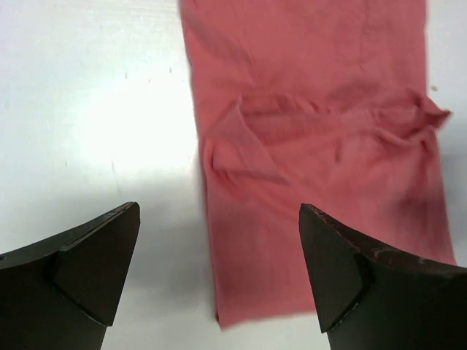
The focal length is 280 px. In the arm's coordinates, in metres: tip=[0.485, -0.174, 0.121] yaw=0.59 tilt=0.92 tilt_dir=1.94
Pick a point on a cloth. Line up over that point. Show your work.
Cloth: pixel (315, 112)
Where the gripper would land: (194, 196)
Gap right in the picture ≈ 0.111 m
Gap up in the picture ≈ 0.078 m
Picture right, in the arm's axes = (cos(yaw), sin(yaw)) = (cos(0.59), sin(0.59)) = (0.831, 0.556)
Picture up, in the arm's axes = (-sin(yaw), cos(yaw)) = (-0.556, 0.831)
Move = gap right × picture right + gap up × picture up = 0.111 × (0.831, 0.556) + 0.078 × (-0.556, 0.831) = (0.049, 0.127) m
Goal = tip + move = (0.485, -0.174) + (0.049, 0.127) = (0.534, -0.047) m
Length of the move = √(0.049² + 0.127²) = 0.136 m
Lined up before the move (within 0.02 m)? 0.136 ≥ 0.02, so no
